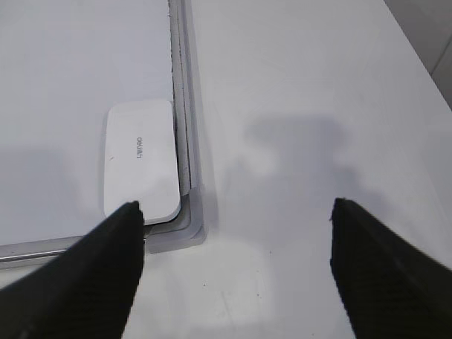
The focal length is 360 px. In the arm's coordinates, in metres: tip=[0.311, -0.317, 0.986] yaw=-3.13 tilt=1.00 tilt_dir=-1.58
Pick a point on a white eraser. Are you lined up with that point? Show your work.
White eraser: pixel (141, 172)
Spot straight below the gripper: (224, 316)
Gap right in the image ~ -0.072 m
Gap up in the image ~ 0.109 m
Image right, in the arm's axes = (cos(yaw), sin(yaw)) = (cos(-3.13), sin(-3.13)) = (-1.000, -0.012)
Image up, in the arm's axes = (-sin(yaw), cos(yaw)) = (0.012, -1.000)
Move = gap right * image right + gap up * image up = -0.072 * (-1.000, -0.012) + 0.109 * (0.012, -1.000) = (0.073, -0.108) m
Target = tip + move = (0.311, -0.317) + (0.073, -0.108) = (0.384, -0.425) m
Distance to move = sqrt(0.073**2 + (-0.108)**2) = 0.130 m
Lined up (within 0.02 m)? 0.130 >= 0.02, so no
